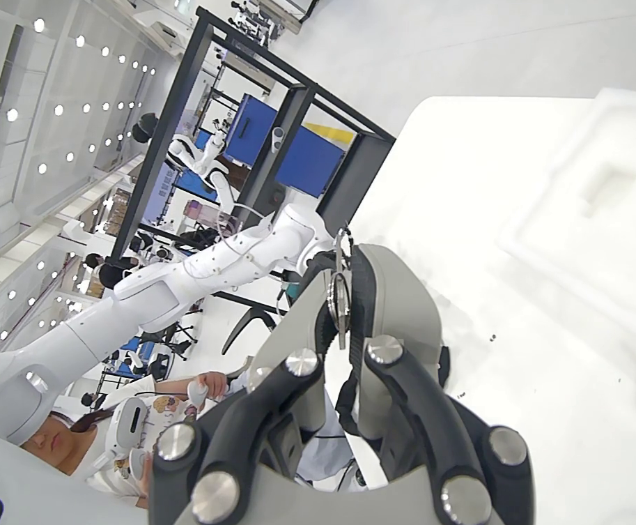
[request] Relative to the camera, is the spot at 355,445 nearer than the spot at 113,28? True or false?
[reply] true
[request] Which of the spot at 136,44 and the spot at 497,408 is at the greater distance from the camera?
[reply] the spot at 136,44
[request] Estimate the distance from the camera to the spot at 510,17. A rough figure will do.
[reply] 1.4 metres
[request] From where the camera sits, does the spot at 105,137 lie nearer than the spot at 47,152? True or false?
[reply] false
